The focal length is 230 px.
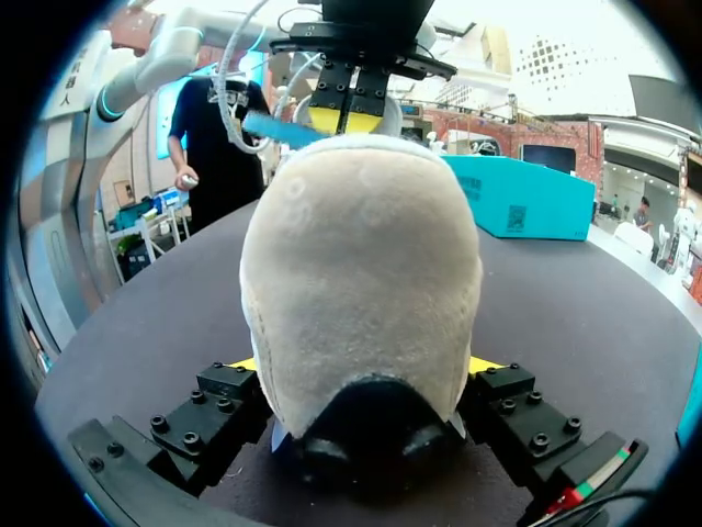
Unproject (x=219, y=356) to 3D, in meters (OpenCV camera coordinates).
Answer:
(-0.109, 0.064, 0.138)

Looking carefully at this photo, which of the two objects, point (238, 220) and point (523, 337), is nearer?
point (523, 337)

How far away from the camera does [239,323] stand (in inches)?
6.83

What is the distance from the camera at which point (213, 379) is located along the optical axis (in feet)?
0.206

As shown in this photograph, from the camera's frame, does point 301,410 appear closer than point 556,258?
Yes

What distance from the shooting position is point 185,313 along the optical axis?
0.180 metres

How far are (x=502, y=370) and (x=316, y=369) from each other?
7.1 centimetres

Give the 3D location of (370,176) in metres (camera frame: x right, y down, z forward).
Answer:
(0.001, -0.020, 0.046)

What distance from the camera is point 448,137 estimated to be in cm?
482.1

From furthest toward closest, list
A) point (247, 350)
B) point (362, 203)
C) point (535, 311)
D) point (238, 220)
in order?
point (238, 220) → point (535, 311) → point (247, 350) → point (362, 203)

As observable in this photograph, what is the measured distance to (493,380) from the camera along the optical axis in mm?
68

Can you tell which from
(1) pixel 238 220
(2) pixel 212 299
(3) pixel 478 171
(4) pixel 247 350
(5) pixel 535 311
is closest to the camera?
(4) pixel 247 350

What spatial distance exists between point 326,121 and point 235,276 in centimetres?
21.6

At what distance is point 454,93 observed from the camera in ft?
13.863

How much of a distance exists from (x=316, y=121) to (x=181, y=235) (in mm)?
2403

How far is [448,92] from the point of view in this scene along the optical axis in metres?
4.246

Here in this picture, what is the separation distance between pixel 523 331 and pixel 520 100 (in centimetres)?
685.1

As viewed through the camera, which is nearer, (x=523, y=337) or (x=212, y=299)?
(x=523, y=337)

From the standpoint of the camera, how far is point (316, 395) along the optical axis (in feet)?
0.169

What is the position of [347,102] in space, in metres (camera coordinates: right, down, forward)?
(-0.013, -0.106, 0.119)

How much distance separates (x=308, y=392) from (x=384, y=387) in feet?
0.065

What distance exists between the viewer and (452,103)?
14.350 ft

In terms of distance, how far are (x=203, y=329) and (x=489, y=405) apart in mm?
211
